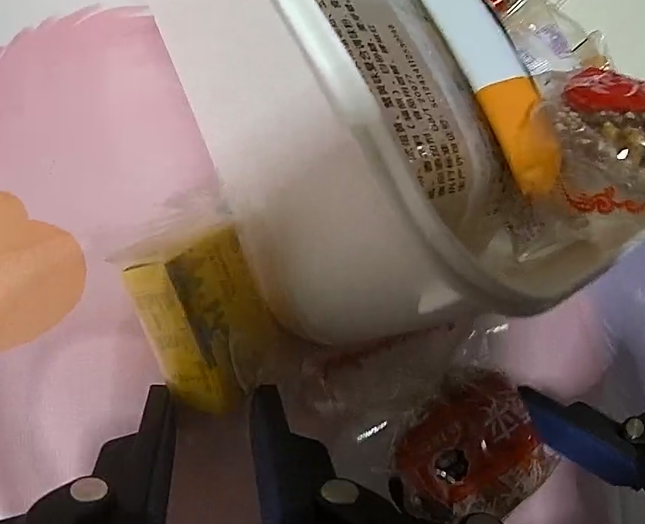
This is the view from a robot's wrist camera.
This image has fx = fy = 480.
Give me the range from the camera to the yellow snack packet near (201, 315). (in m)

0.110 m

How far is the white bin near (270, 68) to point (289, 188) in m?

0.026 m

